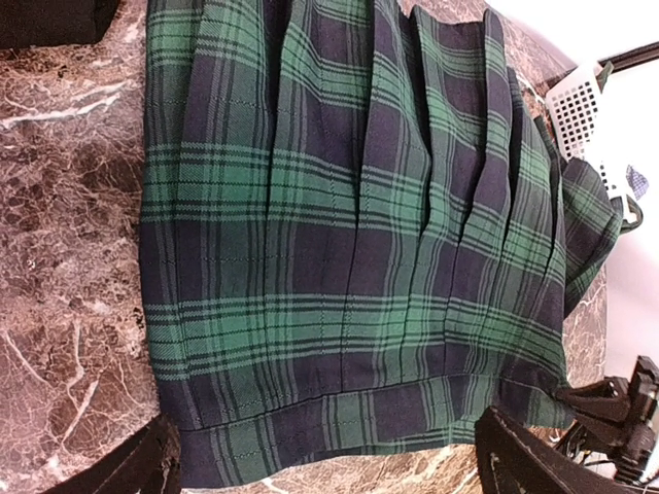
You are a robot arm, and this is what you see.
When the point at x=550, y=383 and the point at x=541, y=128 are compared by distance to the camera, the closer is the point at x=550, y=383.
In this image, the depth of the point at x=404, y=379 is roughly two hundred thirty-seven millimetres.
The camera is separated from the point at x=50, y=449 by one hundred thirty-two millimetres.
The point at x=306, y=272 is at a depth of two hundred eight millimetres.
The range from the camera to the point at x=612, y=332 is six hundred five millimetres.
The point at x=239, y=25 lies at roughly one hundred fifty-four millimetres from the camera.
